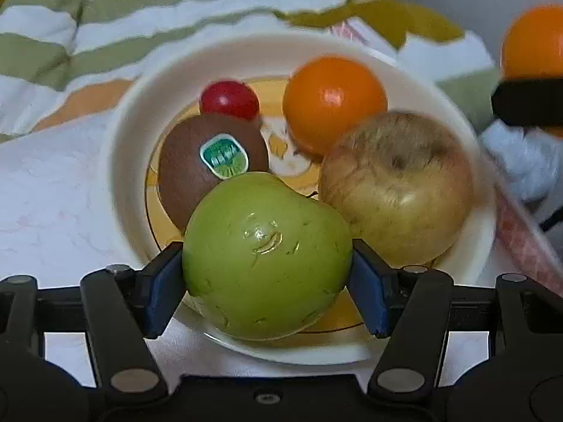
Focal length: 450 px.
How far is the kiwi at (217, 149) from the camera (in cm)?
21.0
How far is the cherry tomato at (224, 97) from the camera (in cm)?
25.2
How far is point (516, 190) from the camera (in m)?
0.65
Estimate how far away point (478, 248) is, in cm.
19.7
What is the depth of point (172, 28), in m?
0.62
